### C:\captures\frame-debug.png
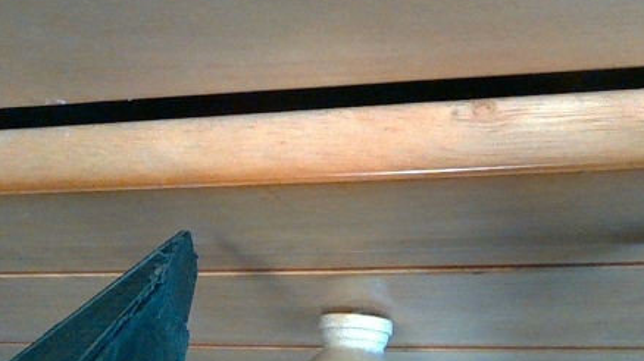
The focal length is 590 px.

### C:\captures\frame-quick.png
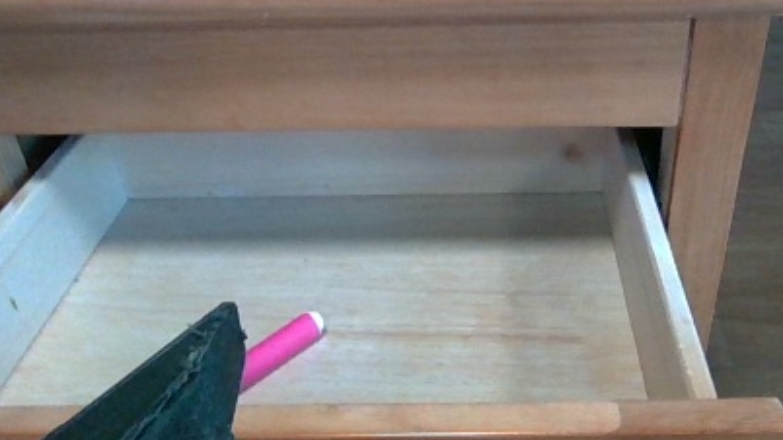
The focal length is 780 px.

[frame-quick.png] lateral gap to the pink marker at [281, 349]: left by 5 inches
